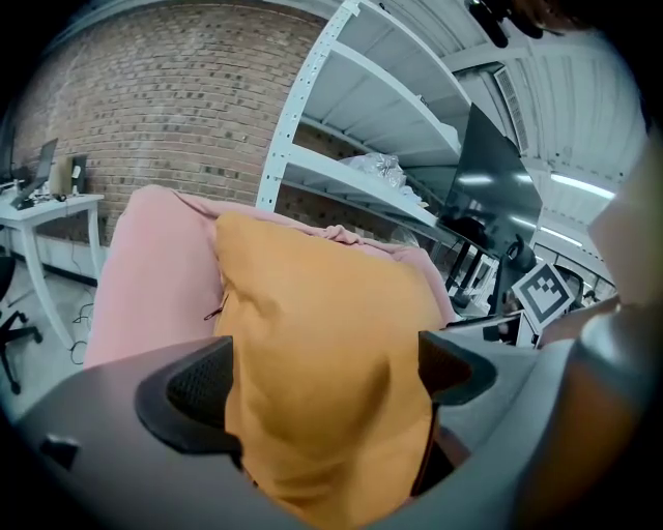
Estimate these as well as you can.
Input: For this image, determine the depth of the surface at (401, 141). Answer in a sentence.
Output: From the viewpoint of this photo, the surface at (401, 141) is 74.8 centimetres away.
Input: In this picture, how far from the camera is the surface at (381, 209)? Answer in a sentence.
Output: The z-distance from the camera to the surface at (381, 209) is 118.2 centimetres.
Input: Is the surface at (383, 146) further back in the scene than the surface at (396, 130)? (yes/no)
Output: yes
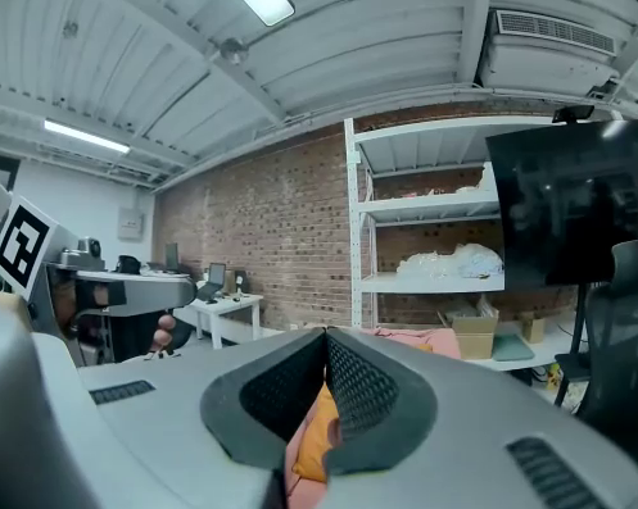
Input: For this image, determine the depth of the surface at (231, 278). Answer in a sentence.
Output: From the viewpoint of this photo, the surface at (231, 278) is 208.1 centimetres away.
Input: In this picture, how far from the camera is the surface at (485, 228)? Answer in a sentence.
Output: The z-distance from the camera to the surface at (485, 228) is 122.4 centimetres.
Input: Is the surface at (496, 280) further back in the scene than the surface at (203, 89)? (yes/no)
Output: no
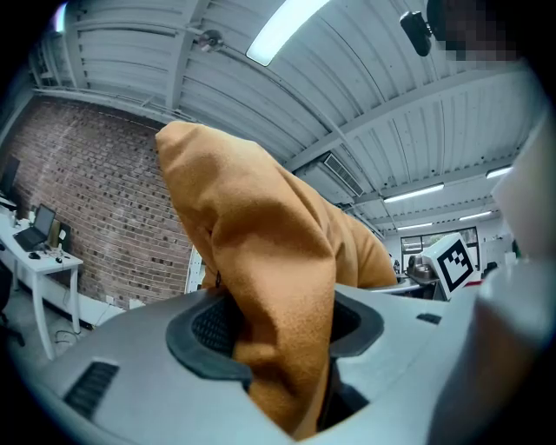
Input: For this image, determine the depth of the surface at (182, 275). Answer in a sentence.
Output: From the viewpoint of this photo, the surface at (182, 275) is 113.5 centimetres away.
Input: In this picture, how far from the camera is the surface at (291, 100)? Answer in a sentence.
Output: The z-distance from the camera to the surface at (291, 100) is 123.2 centimetres.
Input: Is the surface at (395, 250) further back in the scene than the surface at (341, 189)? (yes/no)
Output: yes
